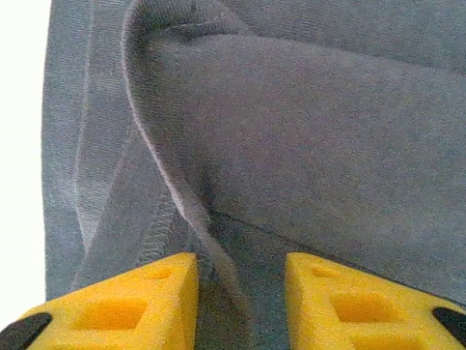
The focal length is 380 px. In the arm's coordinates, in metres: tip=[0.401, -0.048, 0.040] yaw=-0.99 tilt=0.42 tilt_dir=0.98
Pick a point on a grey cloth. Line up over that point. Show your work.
Grey cloth: at (402, 174)
Spot straight below the gripper: (241, 272)
Gap right in the picture ~ 0.040 m
Gap up in the picture ~ 0.023 m
Picture right, in the arm's axes = (cos(yaw), sin(yaw)) = (cos(-0.99), sin(-0.99)) = (0.549, -0.836)
Picture up, in the arm's axes = (-sin(yaw), cos(yaw)) = (0.836, 0.549)
Move = gap right * picture right + gap up * picture up = 0.040 * (0.549, -0.836) + 0.023 * (0.836, 0.549) = (0.041, -0.021) m
Goal = tip + move = (0.401, -0.048) + (0.041, -0.021) = (0.442, -0.069) m
Distance to move = sqrt(0.041**2 + (-0.021)**2) = 0.046 m
Already lined up (within 0.02 m)? 0.046 >= 0.02, so no
